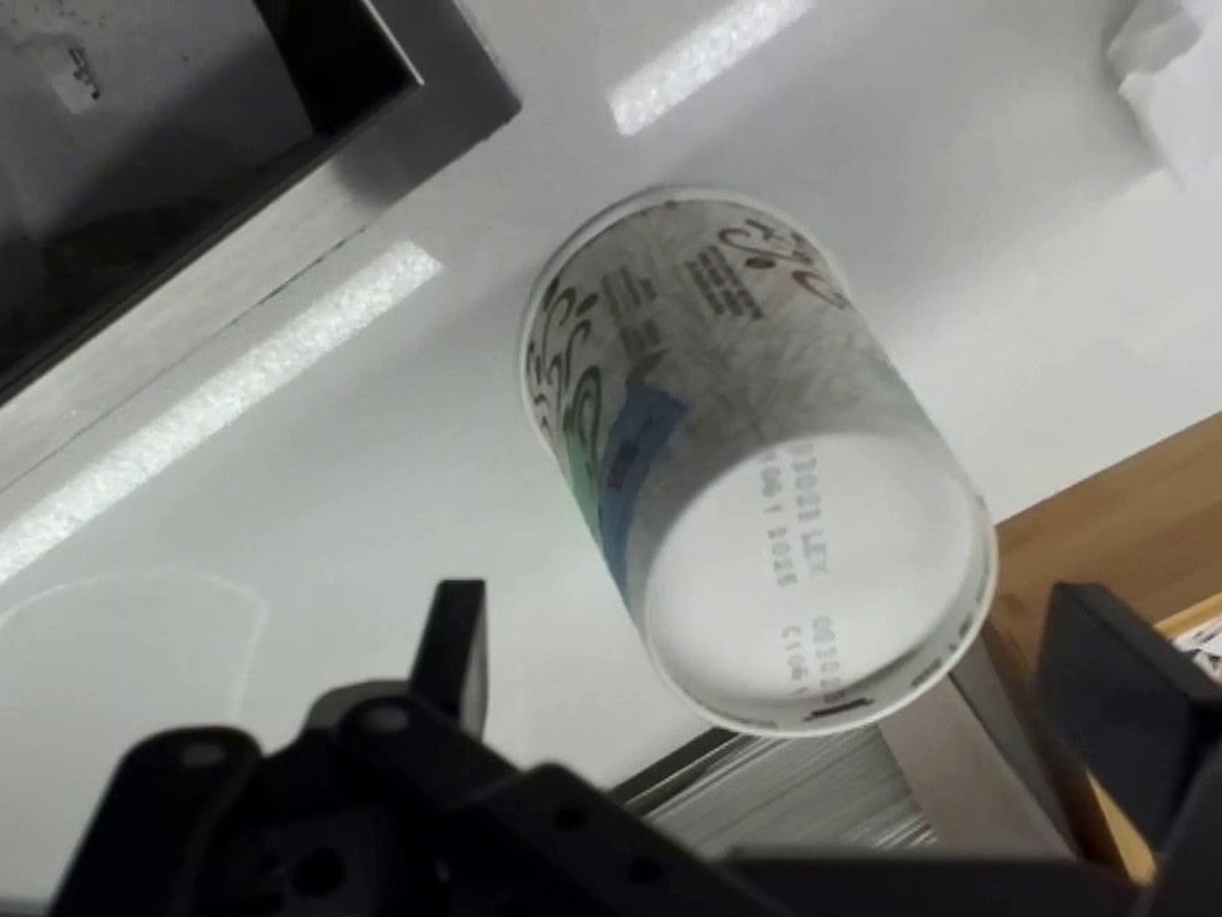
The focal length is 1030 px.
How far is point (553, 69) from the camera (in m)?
0.234
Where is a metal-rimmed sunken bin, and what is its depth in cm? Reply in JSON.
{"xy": [94, 369], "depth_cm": 25.5}
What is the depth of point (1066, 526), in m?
0.287
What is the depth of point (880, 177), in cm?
25.2
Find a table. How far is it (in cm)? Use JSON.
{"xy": [363, 464], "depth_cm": 27.6}
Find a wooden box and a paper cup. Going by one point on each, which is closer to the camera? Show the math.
Wooden box: at (1180, 526), depth: about 26.7 cm
Paper cup: at (757, 464), depth: about 15.8 cm
Compare the depths: 15.8 < 26.7
Closer: paper cup
